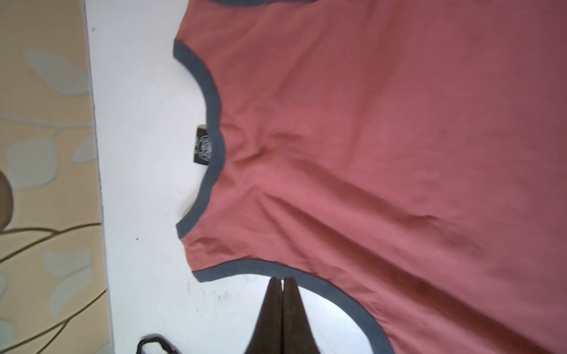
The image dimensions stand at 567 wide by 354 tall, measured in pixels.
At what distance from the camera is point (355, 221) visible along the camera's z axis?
0.196 metres

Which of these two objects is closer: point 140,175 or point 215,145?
point 215,145

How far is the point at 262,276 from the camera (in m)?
0.235

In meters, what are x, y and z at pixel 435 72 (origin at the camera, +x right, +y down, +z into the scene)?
(0.124, -0.080, 0.161)

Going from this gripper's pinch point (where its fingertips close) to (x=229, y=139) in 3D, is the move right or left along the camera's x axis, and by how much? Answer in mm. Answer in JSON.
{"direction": "left", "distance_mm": 58}

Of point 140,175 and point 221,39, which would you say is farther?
point 140,175

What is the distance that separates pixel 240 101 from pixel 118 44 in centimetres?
17.6

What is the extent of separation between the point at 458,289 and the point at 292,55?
253 millimetres

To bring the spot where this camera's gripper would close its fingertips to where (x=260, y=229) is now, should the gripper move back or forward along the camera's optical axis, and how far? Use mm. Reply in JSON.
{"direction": "forward", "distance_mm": 131}

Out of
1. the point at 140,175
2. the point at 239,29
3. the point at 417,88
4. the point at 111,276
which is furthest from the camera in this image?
the point at 111,276

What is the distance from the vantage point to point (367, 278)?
0.661 ft

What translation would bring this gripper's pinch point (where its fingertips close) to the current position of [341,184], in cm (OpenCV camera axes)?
(5.8, -4.4, 9.9)

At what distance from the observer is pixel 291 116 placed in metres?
0.196

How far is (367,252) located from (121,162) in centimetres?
32.3

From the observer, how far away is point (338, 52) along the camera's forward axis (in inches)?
6.95

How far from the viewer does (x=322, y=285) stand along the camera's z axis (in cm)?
21.3

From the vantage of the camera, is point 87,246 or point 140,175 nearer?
point 140,175

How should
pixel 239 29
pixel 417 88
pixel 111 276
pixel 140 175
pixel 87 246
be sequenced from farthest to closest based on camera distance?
pixel 87 246 → pixel 111 276 → pixel 140 175 → pixel 239 29 → pixel 417 88

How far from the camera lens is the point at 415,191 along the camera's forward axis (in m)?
0.177

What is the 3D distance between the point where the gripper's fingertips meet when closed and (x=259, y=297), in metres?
0.173

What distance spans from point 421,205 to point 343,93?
4.61 inches

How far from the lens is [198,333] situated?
277 millimetres

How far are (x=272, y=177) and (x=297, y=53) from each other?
11.5 centimetres

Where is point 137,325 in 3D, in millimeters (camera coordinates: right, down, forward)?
(-228, 217, 308)

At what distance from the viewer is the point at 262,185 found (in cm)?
21.6

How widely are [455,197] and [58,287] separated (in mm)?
542

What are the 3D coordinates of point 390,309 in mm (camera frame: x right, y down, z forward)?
(109, 126, 200)
